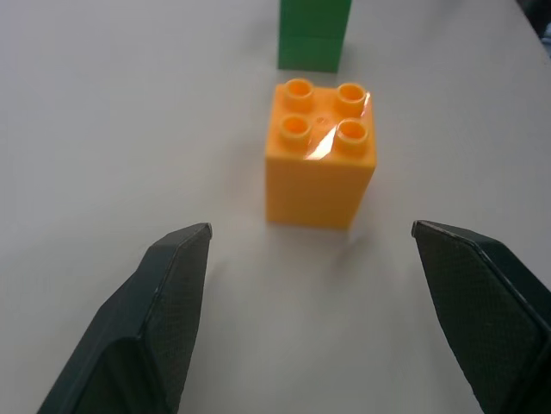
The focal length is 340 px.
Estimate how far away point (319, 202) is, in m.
0.108
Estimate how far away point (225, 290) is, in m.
0.107
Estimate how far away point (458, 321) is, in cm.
7.6
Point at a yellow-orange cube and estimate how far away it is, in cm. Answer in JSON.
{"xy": [320, 146], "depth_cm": 10.1}
